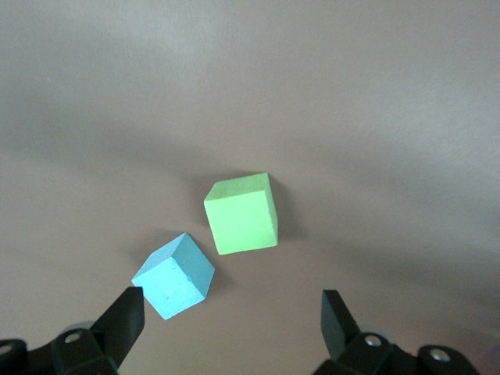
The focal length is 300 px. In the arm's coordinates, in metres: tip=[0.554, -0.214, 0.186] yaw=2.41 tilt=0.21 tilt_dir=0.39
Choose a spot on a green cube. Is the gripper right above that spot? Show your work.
Green cube: at (240, 210)
Going straight down, the gripper lands at: (254, 217)
Offset right in the image: about -0.013 m
Offset up in the image: about 0.007 m
Image right, in the arm's axes = (cos(yaw), sin(yaw)) = (cos(2.41), sin(2.41)) = (-0.744, 0.668)
Image up, in the arm's axes = (-sin(yaw), cos(yaw)) = (-0.668, -0.744)
Move = offset right * image right + offset up * image up = -0.013 * (-0.744, 0.668) + 0.007 * (-0.668, -0.744) = (0.005, -0.014) m
Goal = tip + move = (0.554, -0.214) + (0.005, -0.014) = (0.559, -0.228) m
Distance to move = sqrt(0.005^2 + (-0.014)^2) = 0.015 m
Lined up (within 0.02 m)? 0.015 < 0.02, so yes
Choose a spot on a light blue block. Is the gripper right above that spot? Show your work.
Light blue block: at (174, 277)
Going straight down, the gripper lands at: (254, 217)
Offset right in the image: about -0.087 m
Offset up in the image: about -0.072 m
Image right, in the arm's axes = (cos(yaw), sin(yaw)) = (cos(2.41), sin(2.41)) = (-0.744, 0.668)
Image up, in the arm's axes = (-sin(yaw), cos(yaw)) = (-0.668, -0.744)
Move = offset right * image right + offset up * image up = -0.087 * (-0.744, 0.668) + (-0.072) * (-0.668, -0.744) = (0.113, -0.005) m
Goal = tip + move = (0.554, -0.214) + (0.113, -0.005) = (0.667, -0.219) m
Distance to move = sqrt(0.113^2 + (-0.005)^2) = 0.113 m
Lined up (within 0.02 m)? 0.113 >= 0.02, so no
